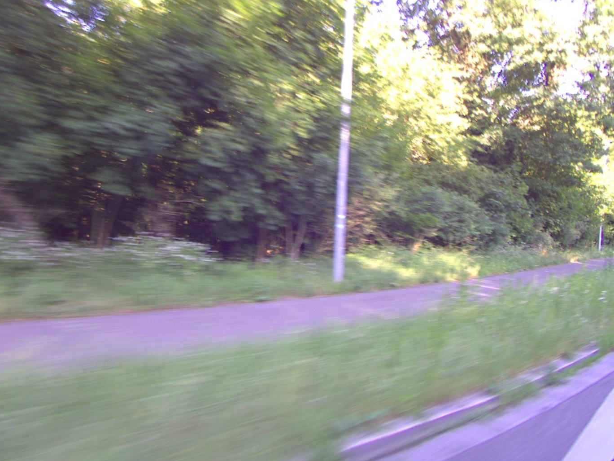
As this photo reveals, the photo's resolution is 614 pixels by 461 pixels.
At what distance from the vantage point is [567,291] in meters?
8.56

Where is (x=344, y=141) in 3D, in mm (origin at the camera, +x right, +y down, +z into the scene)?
(820, -1914, 10085)

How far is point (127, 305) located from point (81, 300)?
2.17 ft

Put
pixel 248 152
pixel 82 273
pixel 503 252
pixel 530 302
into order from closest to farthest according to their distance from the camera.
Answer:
pixel 530 302, pixel 82 273, pixel 248 152, pixel 503 252

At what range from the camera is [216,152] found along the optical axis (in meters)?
8.19

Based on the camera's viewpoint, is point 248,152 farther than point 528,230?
No

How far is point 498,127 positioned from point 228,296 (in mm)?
18712

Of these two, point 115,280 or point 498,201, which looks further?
point 498,201

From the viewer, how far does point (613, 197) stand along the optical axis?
3568cm

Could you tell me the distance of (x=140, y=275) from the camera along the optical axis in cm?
771

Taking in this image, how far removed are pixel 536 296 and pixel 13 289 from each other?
851 cm

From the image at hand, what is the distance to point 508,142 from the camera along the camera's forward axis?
25.4 m

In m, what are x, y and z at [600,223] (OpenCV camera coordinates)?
(22.33, -0.50, 36.04)

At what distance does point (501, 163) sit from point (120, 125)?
69.7 ft

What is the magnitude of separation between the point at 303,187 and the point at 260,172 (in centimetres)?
167

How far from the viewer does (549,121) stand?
83.4ft

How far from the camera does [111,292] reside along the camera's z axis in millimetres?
6987

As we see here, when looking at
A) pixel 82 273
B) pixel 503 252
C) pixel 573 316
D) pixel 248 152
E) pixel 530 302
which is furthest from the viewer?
pixel 503 252

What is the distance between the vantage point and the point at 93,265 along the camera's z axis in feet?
26.6

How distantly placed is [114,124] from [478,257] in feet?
46.5

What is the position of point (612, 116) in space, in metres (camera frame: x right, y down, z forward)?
(13.85, -4.96, 21.56)

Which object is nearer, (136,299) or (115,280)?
(136,299)

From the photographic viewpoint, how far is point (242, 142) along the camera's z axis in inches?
339
